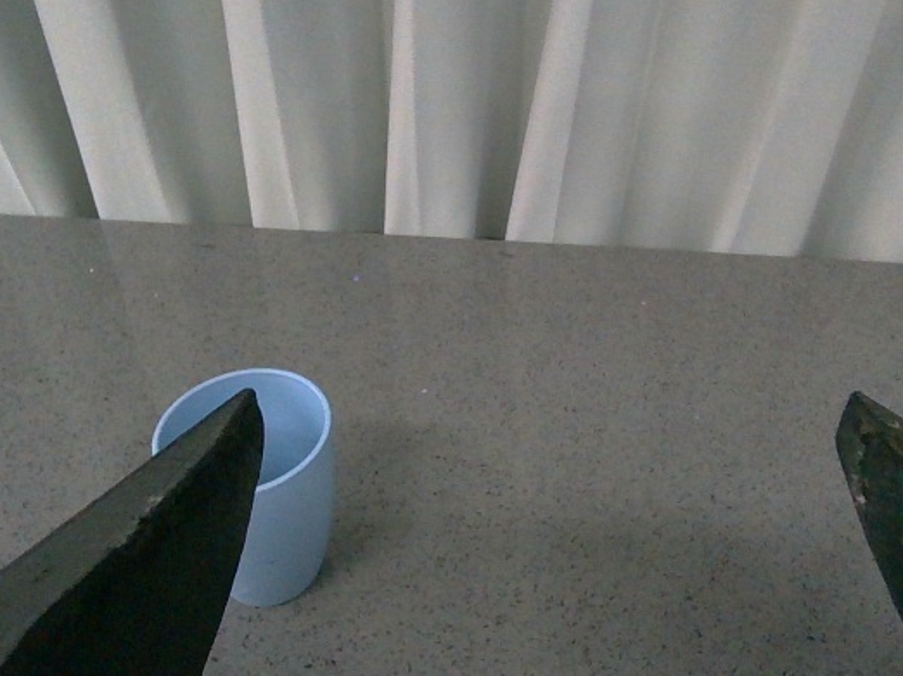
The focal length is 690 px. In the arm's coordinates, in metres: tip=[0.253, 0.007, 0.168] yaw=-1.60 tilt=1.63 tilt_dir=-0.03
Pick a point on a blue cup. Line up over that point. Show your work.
Blue cup: pixel (294, 495)
Going straight down, the gripper lands: below the image
Error right in the image ≈ -0.084 m
Error up in the image ≈ 0.141 m
Image right, in the arm's axes = (cos(yaw), sin(yaw)) = (cos(-1.60), sin(-1.60)) = (-0.029, -1.000)
Image up, in the arm's axes = (-sin(yaw), cos(yaw)) = (1.000, -0.029)
Move = error right × image right + error up × image up = -0.084 × (-0.029, -1.000) + 0.141 × (1.000, -0.029) = (0.143, 0.080) m
Goal = tip + move = (0.253, 0.007) + (0.143, 0.080) = (0.396, 0.087) m
Length of the move = √(0.143² + 0.080²) = 0.164 m
Lined up before the move (within 0.02 m)? 0.164 ≥ 0.02, so no
